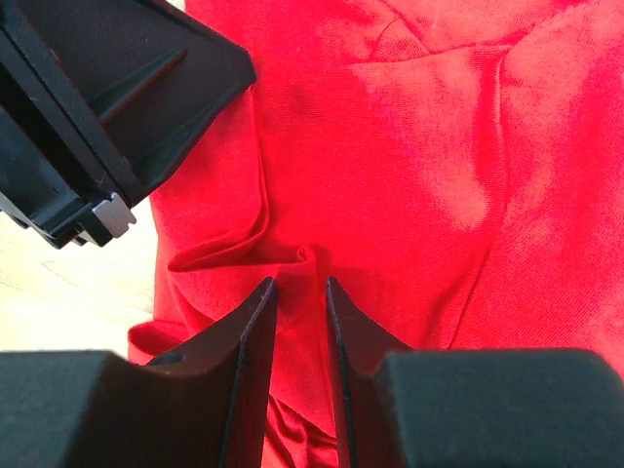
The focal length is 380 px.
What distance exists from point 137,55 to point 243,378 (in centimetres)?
9.7

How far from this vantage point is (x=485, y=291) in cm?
12.9

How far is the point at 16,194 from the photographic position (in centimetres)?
7.5

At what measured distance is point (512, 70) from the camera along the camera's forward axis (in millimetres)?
118

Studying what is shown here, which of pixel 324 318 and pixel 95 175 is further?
pixel 324 318

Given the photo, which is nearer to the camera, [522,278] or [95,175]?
[95,175]

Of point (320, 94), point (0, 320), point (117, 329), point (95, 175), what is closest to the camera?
point (95, 175)

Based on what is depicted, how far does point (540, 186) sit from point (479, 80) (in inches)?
1.59

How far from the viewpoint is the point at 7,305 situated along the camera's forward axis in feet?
0.873

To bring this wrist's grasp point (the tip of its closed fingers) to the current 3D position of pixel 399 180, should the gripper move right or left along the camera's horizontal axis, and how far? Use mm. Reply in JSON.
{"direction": "right", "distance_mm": 37}

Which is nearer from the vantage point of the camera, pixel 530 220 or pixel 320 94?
pixel 530 220

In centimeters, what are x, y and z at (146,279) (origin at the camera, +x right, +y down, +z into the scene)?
(-9.4, 2.4, 21.2)

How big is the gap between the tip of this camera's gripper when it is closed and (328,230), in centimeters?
2.5

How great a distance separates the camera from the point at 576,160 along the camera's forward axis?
0.110 m

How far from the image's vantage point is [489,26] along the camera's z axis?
127 millimetres

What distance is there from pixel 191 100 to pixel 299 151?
4.4 cm

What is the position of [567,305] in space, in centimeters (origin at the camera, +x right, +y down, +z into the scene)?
(7.4, 2.0, 11.1)

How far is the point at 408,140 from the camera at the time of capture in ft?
0.445

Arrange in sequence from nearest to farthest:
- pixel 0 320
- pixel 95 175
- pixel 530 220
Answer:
1. pixel 95 175
2. pixel 530 220
3. pixel 0 320

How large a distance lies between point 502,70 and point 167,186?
5.49 inches

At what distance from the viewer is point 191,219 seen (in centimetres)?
17.0

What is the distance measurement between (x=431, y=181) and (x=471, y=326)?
52 millimetres

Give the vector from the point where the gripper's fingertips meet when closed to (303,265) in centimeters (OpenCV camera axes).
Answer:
(0.2, -0.8, 0.6)

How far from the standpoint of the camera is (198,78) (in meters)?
0.131

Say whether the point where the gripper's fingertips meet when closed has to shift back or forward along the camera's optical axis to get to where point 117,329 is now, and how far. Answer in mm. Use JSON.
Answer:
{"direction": "forward", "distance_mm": 80}

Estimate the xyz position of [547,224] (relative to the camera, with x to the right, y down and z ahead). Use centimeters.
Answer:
(7.1, -0.3, 11.6)

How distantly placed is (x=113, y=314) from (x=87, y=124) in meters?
0.169
